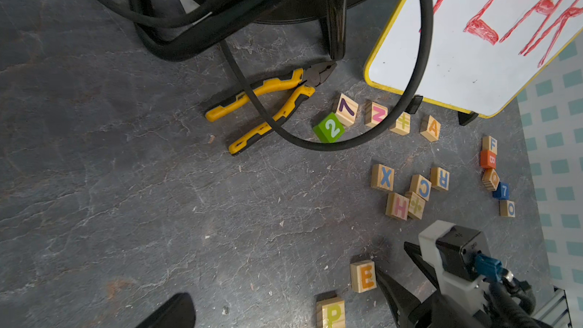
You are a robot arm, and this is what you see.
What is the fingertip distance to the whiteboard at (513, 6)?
418 mm
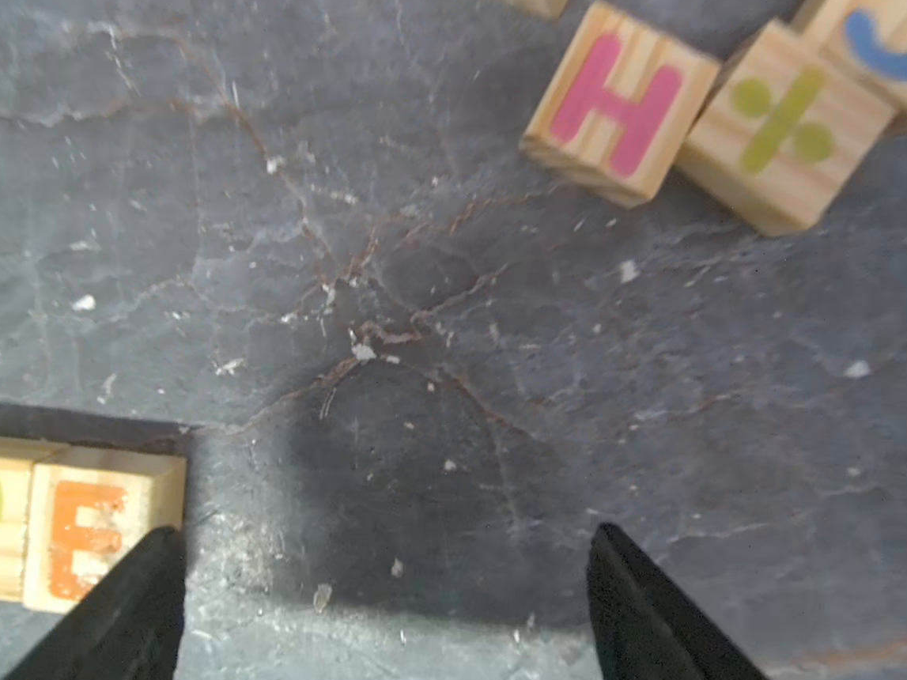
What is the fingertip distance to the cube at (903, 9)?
147 mm
